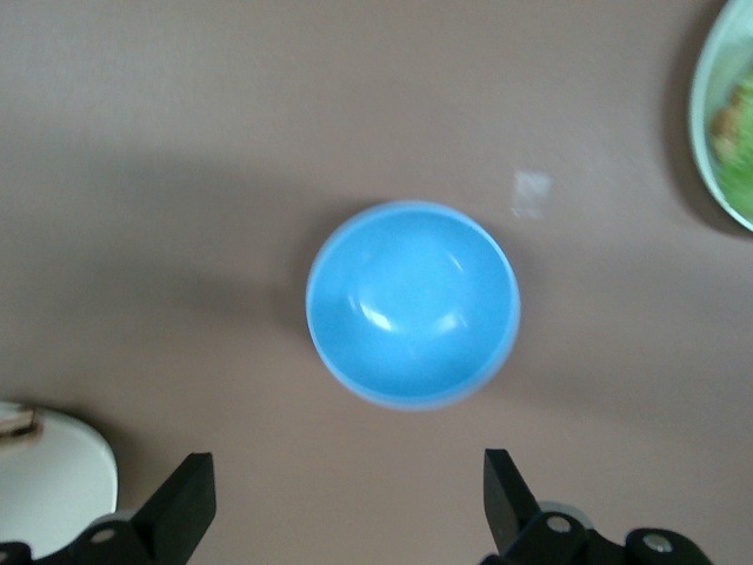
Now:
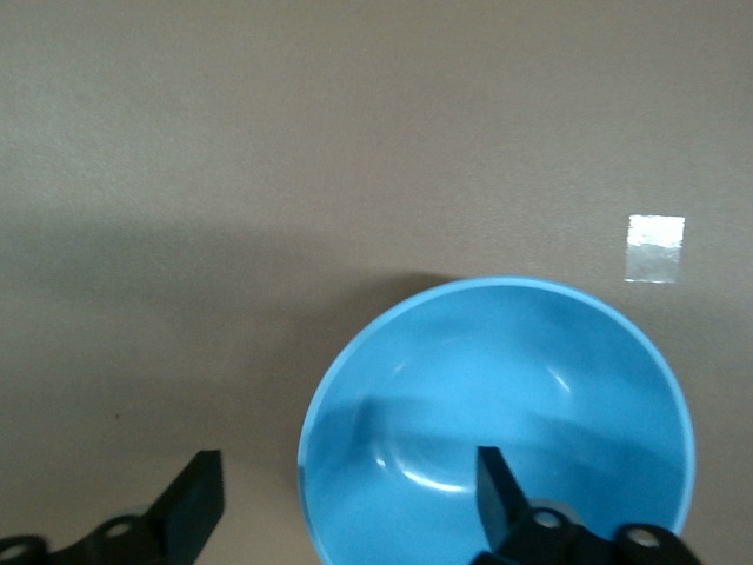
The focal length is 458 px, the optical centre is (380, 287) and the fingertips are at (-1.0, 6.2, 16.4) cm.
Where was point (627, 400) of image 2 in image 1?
[488, 281]
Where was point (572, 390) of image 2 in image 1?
[463, 274]
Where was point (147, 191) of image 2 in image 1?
[220, 141]
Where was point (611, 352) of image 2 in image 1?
[480, 252]
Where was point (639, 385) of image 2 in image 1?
[494, 275]
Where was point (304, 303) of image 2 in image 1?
[310, 215]
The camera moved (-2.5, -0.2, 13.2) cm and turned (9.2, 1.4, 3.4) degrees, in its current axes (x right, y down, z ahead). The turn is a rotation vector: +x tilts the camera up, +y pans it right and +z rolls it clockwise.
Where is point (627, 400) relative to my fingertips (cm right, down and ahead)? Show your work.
Same point in image 1: (488, 281)
Lens distortion: small
With the camera's turn undone = (488, 281) rotated by (-9.2, -1.4, -3.4) degrees = (479, 349)
Disparity in x = 479 - 627 = -148 px
Pixels from centre = 479 - 380 = 99 px
Depth = (focal length * move right - pixels from centre * move ahead) / disparity = (458 * (-2.5) - 99 * 13.2) / (-148) = (-1145 - 1306.8) / (-148) = -2451.8 / (-148) = 16.6 cm
Right of the camera = (x - centre x) * depth / focal length = (627 - 380) * 16.6 / 458 = 9.0 cm
Down from the camera = (y - centre y) * depth / focal length = (400 - 287) * 16.6 / 458 = 4.1 cm
Offset = (right, down, depth) - fingertips = (9.0, 4.1, 16.6) - (-1.0, 6.2, 16.4) = (10.0, -2.1, 0.2) cm
Between the fingers? no
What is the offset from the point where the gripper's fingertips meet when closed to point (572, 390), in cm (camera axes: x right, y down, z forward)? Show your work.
Same point in image 1: (463, 274)
Lens distortion: small
With the camera's turn undone = (463, 274) rotated by (-9.2, -1.4, -3.4) degrees = (453, 343)
Disparity in x = 453 - 572 = -119 px
Pixels from centre = 453 - 380 = 73 px
Depth = (focal length * move right - pixels from centre * move ahead) / disparity = (458 * (-2.5) - 73 * 13.2) / (-119) = (-1145 - 963.6) / (-119) = -2108.6 / (-119) = 17.7 cm
Right of the camera = (x - centre x) * depth / focal length = (572 - 380) * 17.7 / 458 = 7.4 cm
Down from the camera = (y - centre y) * depth / focal length = (390 - 287) * 17.7 / 458 = 4.0 cm
Offset = (right, down, depth) - fingertips = (7.4, 4.0, 17.7) - (-1.0, 6.2, 16.4) = (8.4, -2.2, 1.3) cm
Between the fingers? no
